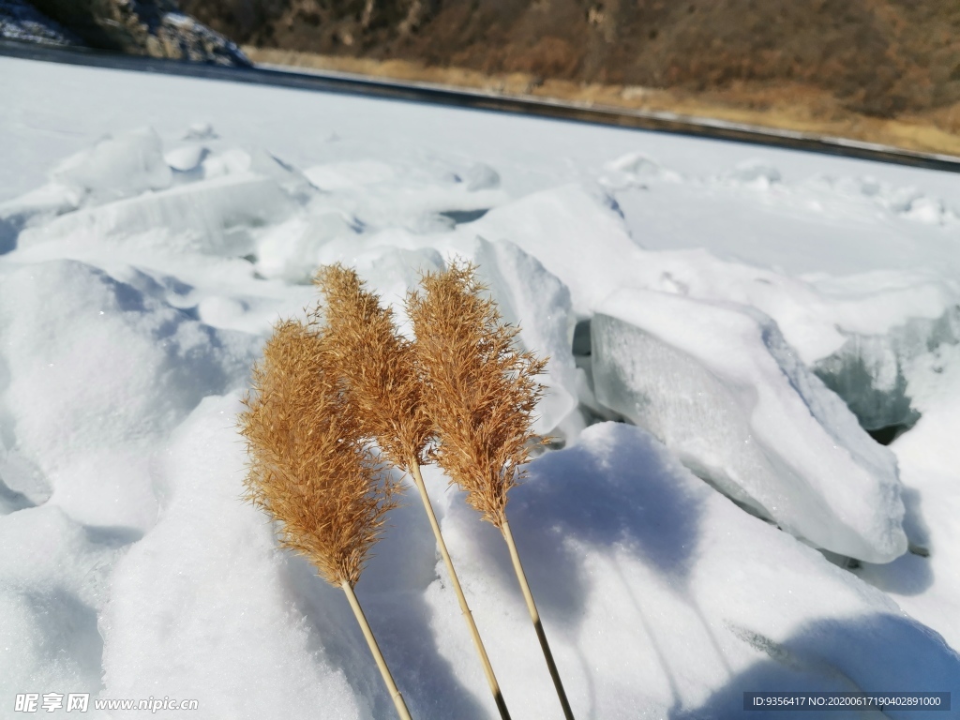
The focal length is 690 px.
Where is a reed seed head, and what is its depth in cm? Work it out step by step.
Position in the image: (311, 456)
Edges: (277, 325), (352, 585)
Size in pixels = sqrt((352 - 277)^2 + (585 - 325)^2) = 271 px
Physical size ≈ 19.9 cm
Distance = focal length * physical size / size in pixels = 690 * 19.9 / 271 = 50.7 cm
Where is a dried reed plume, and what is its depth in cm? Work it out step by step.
Position in the image: (474, 387)
Edges: (449, 268), (505, 521)
Size in pixels = sqrt((505 - 449)^2 + (521 - 268)^2) = 259 px
Physical size ≈ 19.9 cm
Distance = focal length * physical size / size in pixels = 690 * 19.9 / 259 = 53.0 cm
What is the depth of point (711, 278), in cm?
120.1
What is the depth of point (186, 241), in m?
1.259
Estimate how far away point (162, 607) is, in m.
0.585
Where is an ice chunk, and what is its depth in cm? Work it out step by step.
Position in the image: (750, 420)
Edges: (603, 307), (906, 541)
Size in pixels = sqrt((906 - 603)^2 + (541 - 307)^2) = 383 px
Physical size ≈ 48.9 cm
Distance = focal length * physical size / size in pixels = 690 * 48.9 / 383 = 88.1 cm
